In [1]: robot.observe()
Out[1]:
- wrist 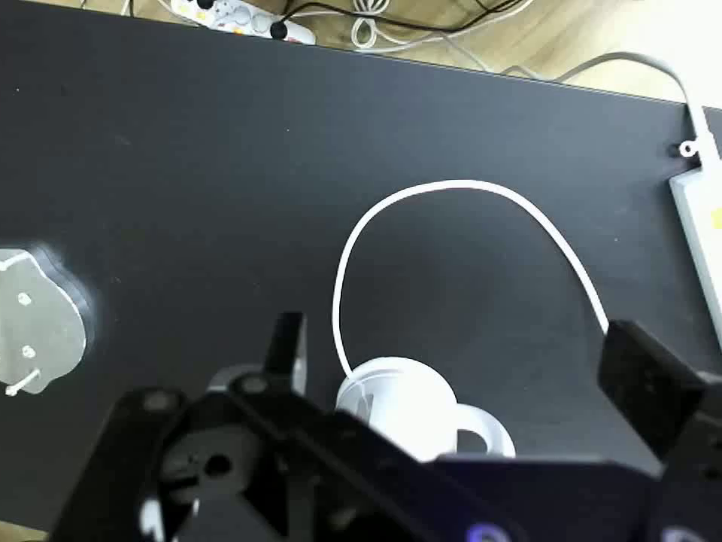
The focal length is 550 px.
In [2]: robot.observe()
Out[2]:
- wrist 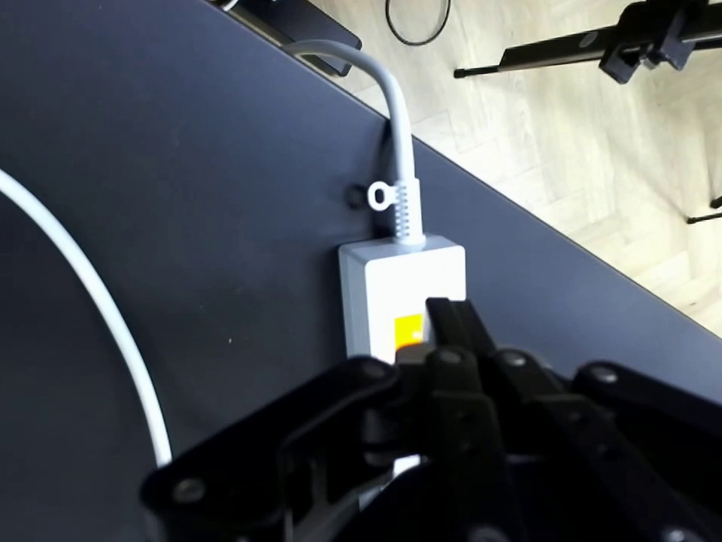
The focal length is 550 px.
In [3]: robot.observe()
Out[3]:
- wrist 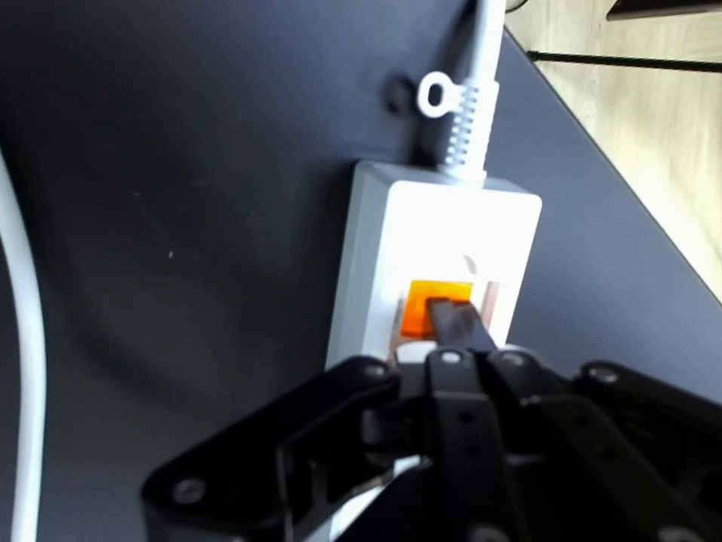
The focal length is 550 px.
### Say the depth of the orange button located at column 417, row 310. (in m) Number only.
0.167

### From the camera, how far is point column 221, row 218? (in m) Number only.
0.180

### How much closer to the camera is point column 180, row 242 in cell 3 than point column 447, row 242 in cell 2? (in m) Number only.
0.081

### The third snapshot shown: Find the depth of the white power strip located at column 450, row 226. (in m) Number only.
0.161

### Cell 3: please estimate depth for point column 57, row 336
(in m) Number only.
0.180

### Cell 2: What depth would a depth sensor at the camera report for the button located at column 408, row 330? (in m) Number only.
0.250

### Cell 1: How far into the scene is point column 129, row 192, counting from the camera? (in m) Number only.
0.579

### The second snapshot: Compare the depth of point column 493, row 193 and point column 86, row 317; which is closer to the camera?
point column 86, row 317

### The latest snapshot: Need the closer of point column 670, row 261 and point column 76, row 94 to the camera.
point column 76, row 94

